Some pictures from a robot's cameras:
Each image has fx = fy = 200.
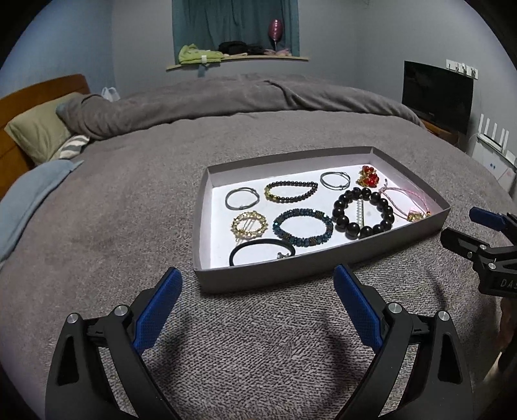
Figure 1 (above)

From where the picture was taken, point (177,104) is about 67 cm away.
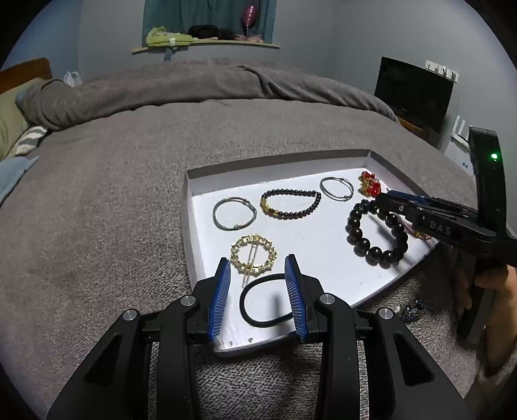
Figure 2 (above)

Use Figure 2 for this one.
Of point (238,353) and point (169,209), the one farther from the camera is point (169,209).
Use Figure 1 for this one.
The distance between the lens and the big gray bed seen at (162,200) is 28 cm.
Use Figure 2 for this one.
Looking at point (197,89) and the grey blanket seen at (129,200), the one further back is point (197,89).
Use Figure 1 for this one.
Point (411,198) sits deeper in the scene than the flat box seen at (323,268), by 8 cm.
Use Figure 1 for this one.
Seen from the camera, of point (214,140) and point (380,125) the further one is point (380,125).
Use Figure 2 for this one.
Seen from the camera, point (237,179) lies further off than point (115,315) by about 13 cm.
